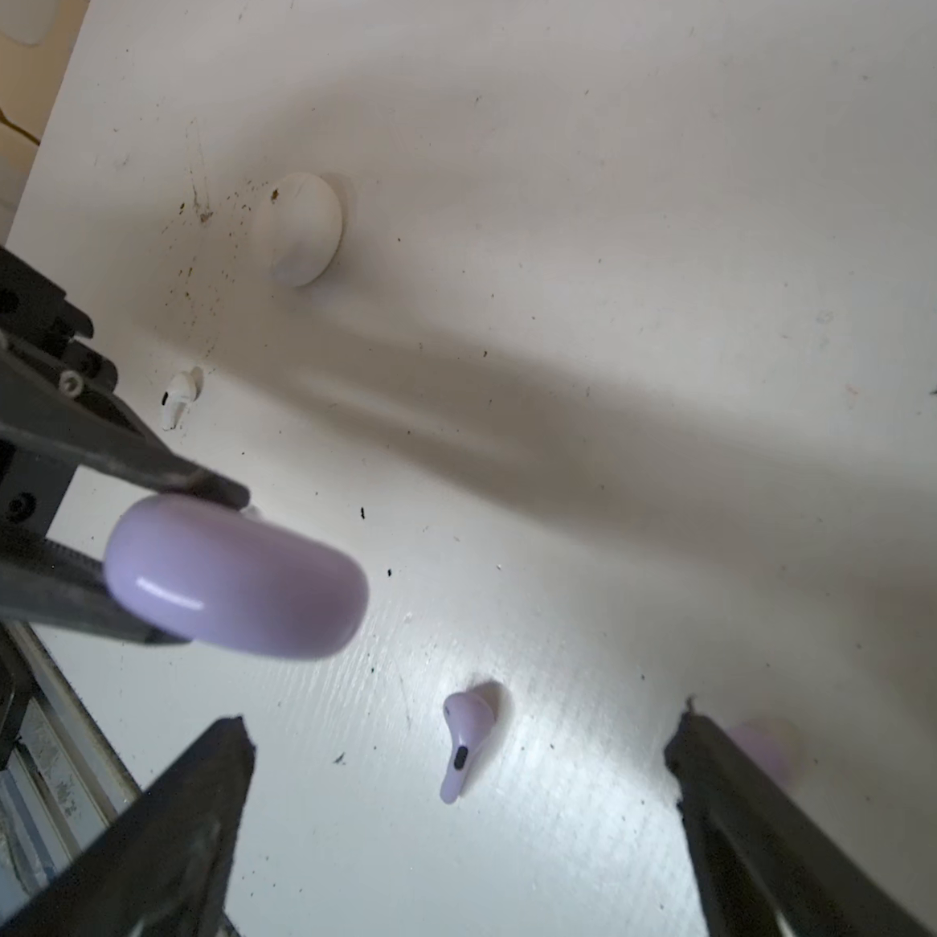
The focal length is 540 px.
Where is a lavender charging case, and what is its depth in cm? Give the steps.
Position in the image: (236, 576)
Edge pixels: (108, 544), (363, 617)
Size in the image = sqrt((363 - 108)**2 + (617 - 544)**2) = 265 px
True size ~ 4.6 cm
Depth = focal length * true size / size in the image = 540 * 4.6 / 265 = 9.4 cm
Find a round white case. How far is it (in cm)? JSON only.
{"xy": [304, 227], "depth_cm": 23.8}
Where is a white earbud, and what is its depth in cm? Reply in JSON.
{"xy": [177, 397], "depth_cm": 28.3}
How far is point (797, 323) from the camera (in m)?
0.144
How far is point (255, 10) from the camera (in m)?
0.338
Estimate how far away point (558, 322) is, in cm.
18.2
